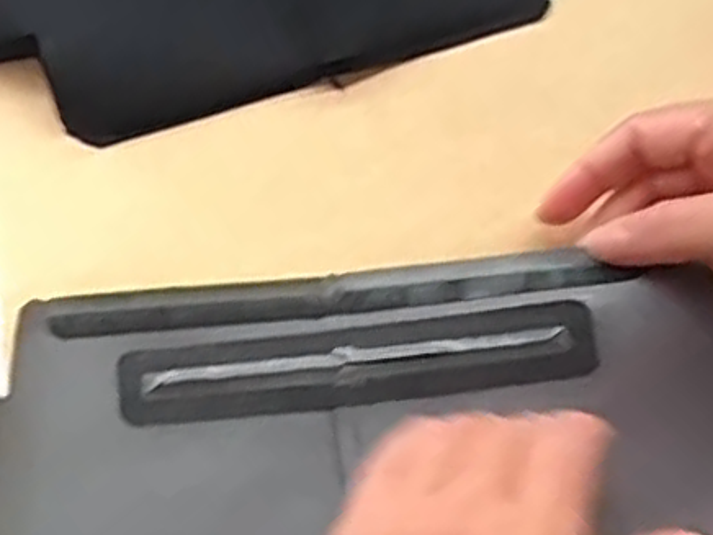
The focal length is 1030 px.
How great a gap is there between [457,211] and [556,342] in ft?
0.243

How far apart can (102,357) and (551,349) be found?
168mm

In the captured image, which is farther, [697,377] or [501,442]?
[697,377]

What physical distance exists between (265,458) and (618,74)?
0.220m

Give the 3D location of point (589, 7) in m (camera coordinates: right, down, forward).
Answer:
(0.095, -0.108, 0.467)

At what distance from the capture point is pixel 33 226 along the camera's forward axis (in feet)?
1.309

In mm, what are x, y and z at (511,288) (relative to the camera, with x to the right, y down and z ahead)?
(58, 9, 409)

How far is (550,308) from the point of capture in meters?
0.401

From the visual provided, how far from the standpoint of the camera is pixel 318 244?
41.9 cm

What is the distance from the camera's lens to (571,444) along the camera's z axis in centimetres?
32.5

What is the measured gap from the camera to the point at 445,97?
45.4cm

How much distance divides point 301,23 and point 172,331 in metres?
0.145

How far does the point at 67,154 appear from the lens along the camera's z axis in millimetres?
417

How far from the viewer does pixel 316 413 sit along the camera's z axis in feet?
1.262

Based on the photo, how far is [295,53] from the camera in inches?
17.56

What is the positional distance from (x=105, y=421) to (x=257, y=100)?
0.155 metres

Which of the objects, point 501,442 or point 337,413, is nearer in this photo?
point 501,442

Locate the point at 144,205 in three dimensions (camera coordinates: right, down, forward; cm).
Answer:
(-8.5, -2.5, 41.0)

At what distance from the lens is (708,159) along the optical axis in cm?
39.7

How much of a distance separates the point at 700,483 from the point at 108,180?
25.3 cm
